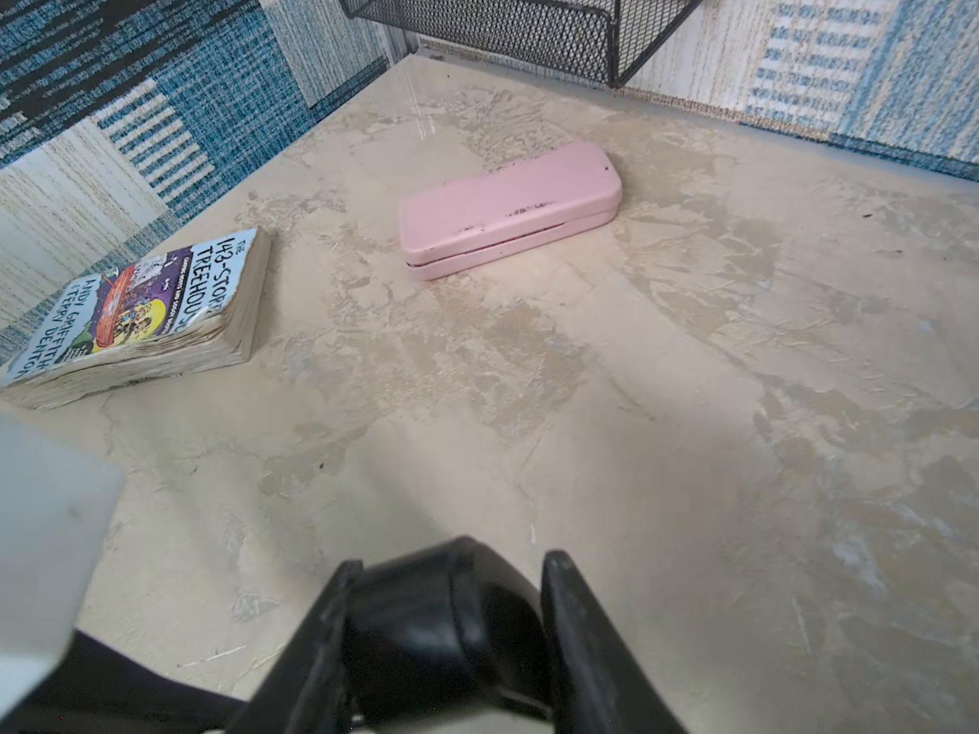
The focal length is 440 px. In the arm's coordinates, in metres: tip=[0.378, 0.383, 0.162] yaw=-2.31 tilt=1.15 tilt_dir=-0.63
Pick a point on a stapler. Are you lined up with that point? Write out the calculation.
Stapler: at (428, 621)
Spot straight below the gripper: (446, 588)
Gap right in the picture: about 0.002 m
Gap up in the picture: about -0.009 m
Picture right, in the arm's axes = (cos(yaw), sin(yaw)) = (cos(-2.31), sin(-2.31)) = (-0.674, -0.739)
Picture up, in the arm's axes = (-sin(yaw), cos(yaw)) = (0.739, -0.674)
Move = gap right * picture right + gap up * picture up = 0.002 * (-0.674, -0.739) + (-0.009) * (0.739, -0.674) = (-0.008, 0.005) m
New position = tip + move = (0.378, 0.383) + (-0.008, 0.005) = (0.370, 0.388) m
Length of the move = sqrt((-0.008)^2 + 0.005^2) = 0.009 m
Lined up (within 0.02 m)? 0.009 < 0.02, so yes
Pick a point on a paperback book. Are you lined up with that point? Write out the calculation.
Paperback book: at (142, 315)
Spot straight below the gripper: (446, 588)
Gap right in the picture: about -0.277 m
Gap up in the picture: about 0.215 m
Picture right, in the arm's axes = (cos(yaw), sin(yaw)) = (cos(-2.31), sin(-2.31)) = (-0.674, -0.739)
Picture up, in the arm's axes = (-sin(yaw), cos(yaw)) = (0.739, -0.674)
Move = gap right * picture right + gap up * picture up = -0.277 * (-0.674, -0.739) + 0.215 * (0.739, -0.674) = (0.346, 0.060) m
New position = tip + move = (0.378, 0.383) + (0.346, 0.060) = (0.724, 0.443) m
Length of the move = sqrt(0.346^2 + 0.060^2) = 0.351 m
Lined up (within 0.02 m)? 0.351 >= 0.02, so no
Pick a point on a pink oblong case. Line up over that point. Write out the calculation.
Pink oblong case: at (510, 210)
Spot straight below the gripper: (446, 588)
Gap right in the picture: about 0.022 m
Gap up in the picture: about 0.243 m
Picture right, in the arm's axes = (cos(yaw), sin(yaw)) = (cos(-2.31), sin(-2.31)) = (-0.674, -0.739)
Picture up, in the arm's axes = (-sin(yaw), cos(yaw)) = (0.739, -0.674)
Move = gap right * picture right + gap up * picture up = 0.022 * (-0.674, -0.739) + 0.243 * (0.739, -0.674) = (0.165, -0.180) m
New position = tip + move = (0.378, 0.383) + (0.165, -0.180) = (0.543, 0.203) m
Length of the move = sqrt(0.165^2 + (-0.180)^2) = 0.244 m
Lined up already (within 0.02 m)? 0.244 >= 0.02, so no
